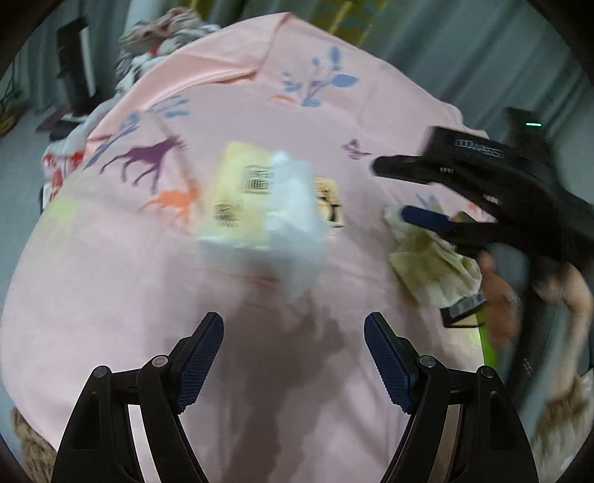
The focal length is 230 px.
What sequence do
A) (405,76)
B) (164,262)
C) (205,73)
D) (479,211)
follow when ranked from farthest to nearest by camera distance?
(479,211) → (405,76) → (205,73) → (164,262)

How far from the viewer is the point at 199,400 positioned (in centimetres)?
12.6

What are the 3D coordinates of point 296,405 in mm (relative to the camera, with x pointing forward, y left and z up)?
(150, -2, -117)

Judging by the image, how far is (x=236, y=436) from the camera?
0.121 metres

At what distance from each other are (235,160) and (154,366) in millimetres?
173

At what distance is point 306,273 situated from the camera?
0.521 feet

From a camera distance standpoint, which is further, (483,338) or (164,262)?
(483,338)

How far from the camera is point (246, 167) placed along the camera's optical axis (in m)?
0.184

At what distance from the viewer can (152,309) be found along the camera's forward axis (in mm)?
145

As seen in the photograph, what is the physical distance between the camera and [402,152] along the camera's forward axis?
49.6 centimetres

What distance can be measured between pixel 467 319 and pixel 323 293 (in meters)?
0.271

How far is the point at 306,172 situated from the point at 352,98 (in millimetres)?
398

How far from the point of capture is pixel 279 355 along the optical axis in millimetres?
168

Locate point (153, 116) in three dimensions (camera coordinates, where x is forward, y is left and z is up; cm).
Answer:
(23.2, 19.6, 19.0)

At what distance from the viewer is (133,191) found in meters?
0.181

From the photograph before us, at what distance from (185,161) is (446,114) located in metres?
0.677

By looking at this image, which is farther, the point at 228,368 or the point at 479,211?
the point at 479,211
